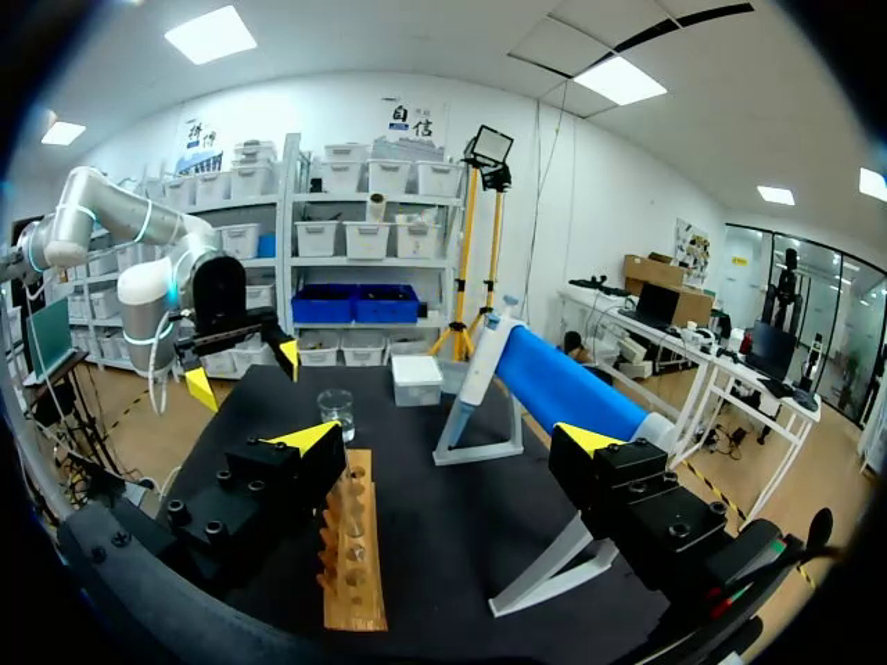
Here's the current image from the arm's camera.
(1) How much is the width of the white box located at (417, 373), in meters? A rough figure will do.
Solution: roughly 0.10 meters
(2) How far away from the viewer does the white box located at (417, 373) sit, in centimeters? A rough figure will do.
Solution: Looks like 65 centimeters.
